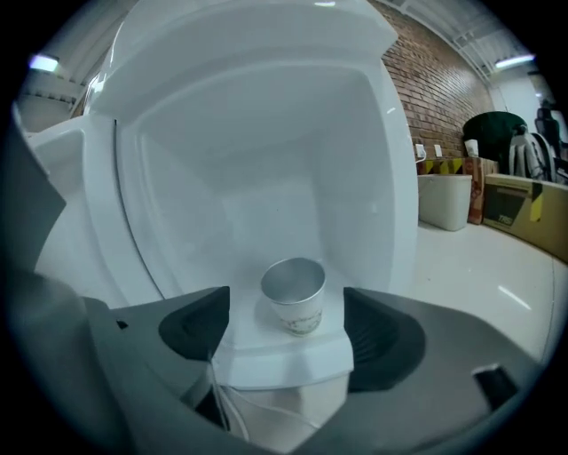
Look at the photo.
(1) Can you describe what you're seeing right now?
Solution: I see a cup sitting inside a shiny white recessed fixture between my gripper fingers, with a brick wall and some containers off to the right.
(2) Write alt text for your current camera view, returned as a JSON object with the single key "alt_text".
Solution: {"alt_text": "Fisheye view of a cup standing in a glossy white recess between two gripper fingers, with a brick wall in the background."}
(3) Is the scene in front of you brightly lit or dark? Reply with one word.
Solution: Bright
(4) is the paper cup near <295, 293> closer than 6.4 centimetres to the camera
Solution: nope
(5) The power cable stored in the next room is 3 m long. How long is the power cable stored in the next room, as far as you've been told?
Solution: 3 m long
